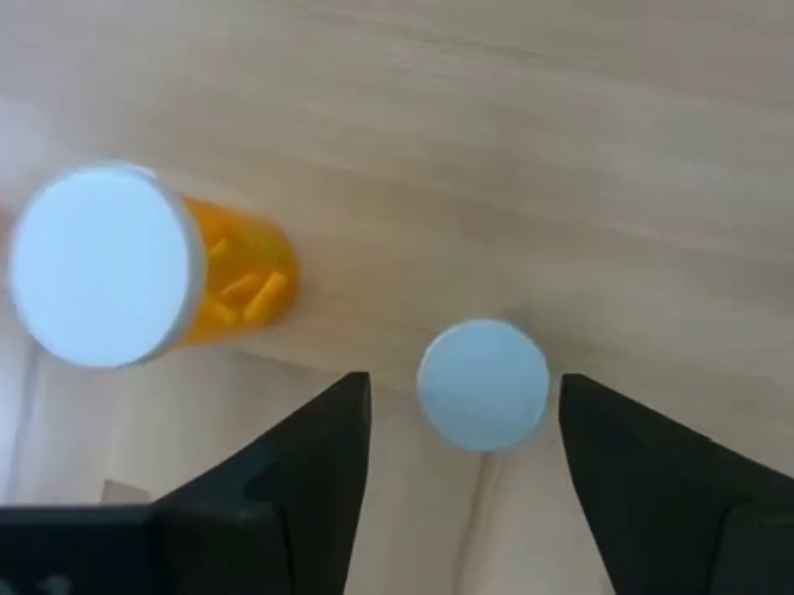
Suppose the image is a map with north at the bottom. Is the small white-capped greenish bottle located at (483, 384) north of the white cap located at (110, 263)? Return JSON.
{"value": "yes"}

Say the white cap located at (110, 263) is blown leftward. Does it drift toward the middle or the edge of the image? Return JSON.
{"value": "the edge"}

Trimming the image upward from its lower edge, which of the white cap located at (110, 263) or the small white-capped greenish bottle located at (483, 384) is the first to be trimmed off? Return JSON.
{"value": "the small white-capped greenish bottle"}

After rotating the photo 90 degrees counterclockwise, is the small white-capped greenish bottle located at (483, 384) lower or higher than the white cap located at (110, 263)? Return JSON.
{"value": "higher"}

